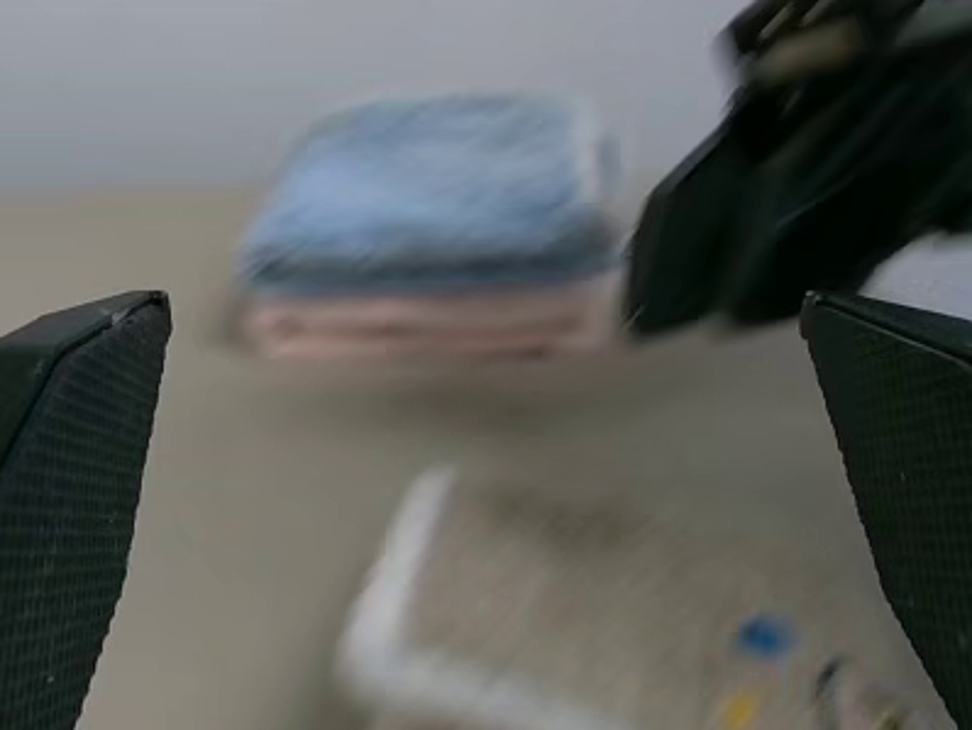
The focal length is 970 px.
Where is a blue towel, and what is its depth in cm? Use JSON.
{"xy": [453, 191], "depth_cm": 37.8}
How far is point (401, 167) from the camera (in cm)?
39.6
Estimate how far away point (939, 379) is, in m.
0.08
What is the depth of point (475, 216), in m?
0.37
